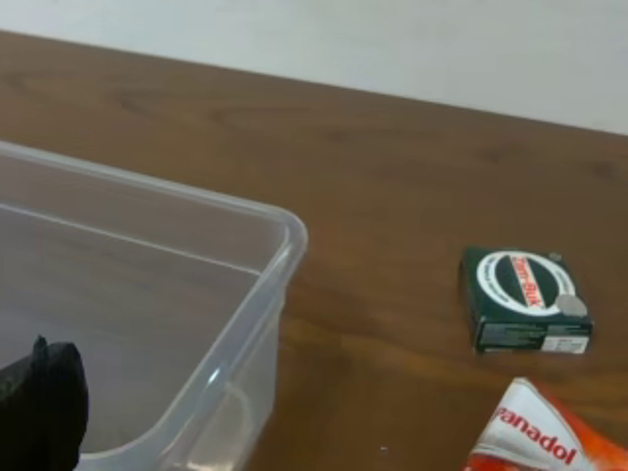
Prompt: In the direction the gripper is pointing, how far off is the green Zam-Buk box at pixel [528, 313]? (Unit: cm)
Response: 20.3 centimeters ahead.

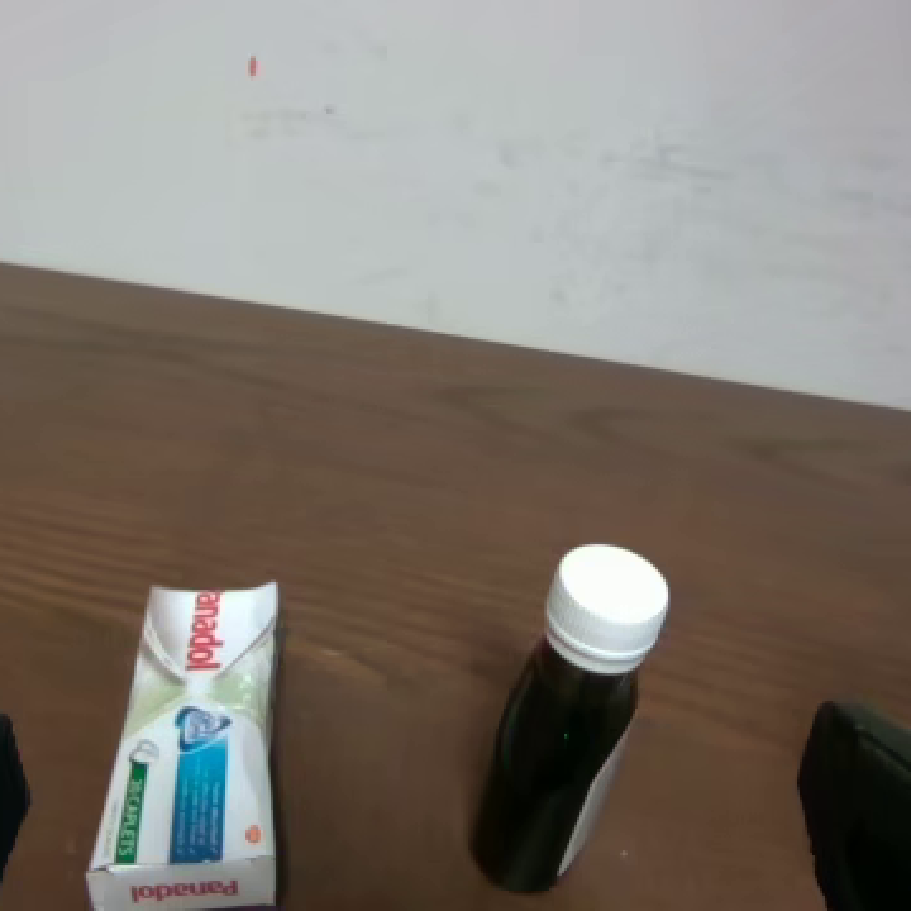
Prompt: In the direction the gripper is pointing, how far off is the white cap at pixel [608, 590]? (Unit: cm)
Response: 10.6 centimeters ahead.

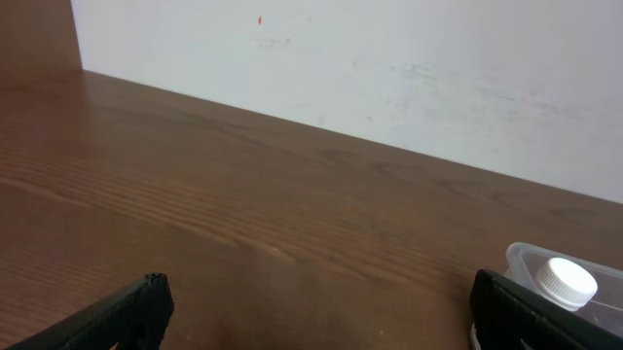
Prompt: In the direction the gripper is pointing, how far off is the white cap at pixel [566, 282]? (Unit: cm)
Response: 8.4 centimeters ahead.

